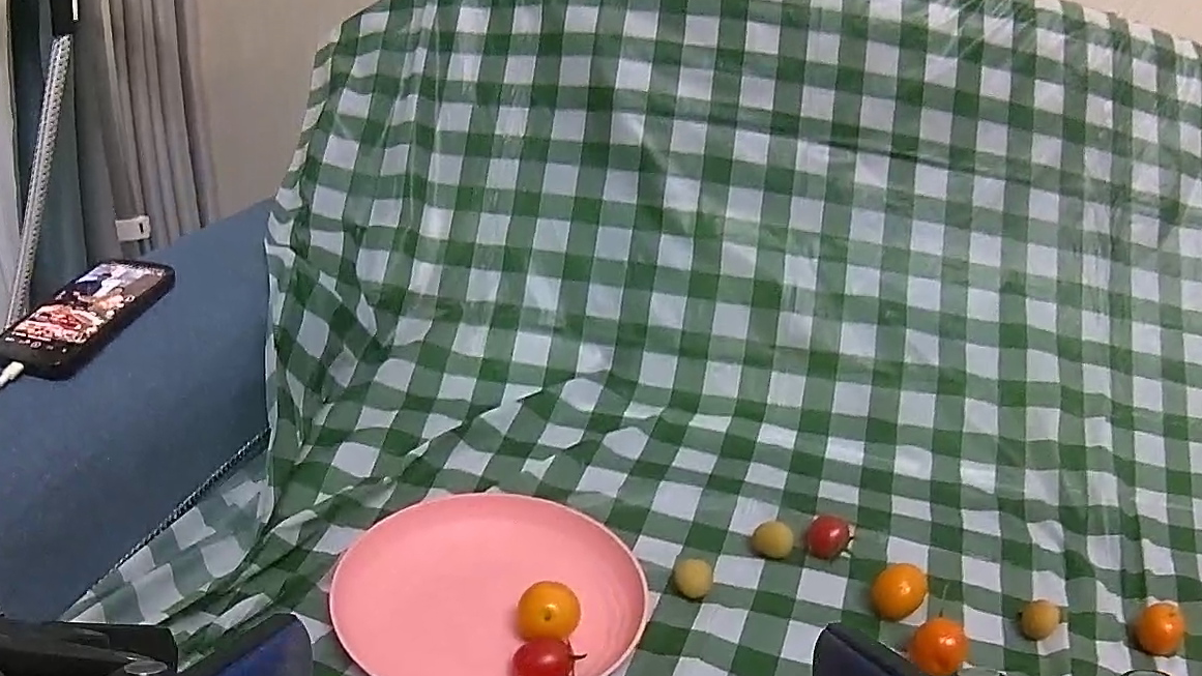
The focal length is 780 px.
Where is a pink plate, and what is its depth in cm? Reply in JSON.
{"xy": [427, 588], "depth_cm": 49.7}
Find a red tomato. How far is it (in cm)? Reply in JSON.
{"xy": [543, 664], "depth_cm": 42.5}
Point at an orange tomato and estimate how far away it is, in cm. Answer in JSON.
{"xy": [548, 609], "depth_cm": 44.4}
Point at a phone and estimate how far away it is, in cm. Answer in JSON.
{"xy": [82, 317], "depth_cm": 46.4}
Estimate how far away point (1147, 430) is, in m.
0.56
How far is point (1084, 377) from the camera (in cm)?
59.4
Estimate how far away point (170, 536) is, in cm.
48.9
